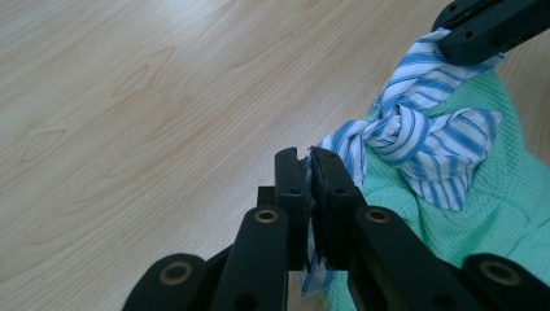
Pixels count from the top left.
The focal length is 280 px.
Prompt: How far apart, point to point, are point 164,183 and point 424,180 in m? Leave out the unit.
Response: 0.159

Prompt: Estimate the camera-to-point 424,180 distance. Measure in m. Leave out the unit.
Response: 0.165

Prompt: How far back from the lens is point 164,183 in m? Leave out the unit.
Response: 0.178

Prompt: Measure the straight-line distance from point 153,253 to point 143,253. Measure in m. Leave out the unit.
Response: 0.006

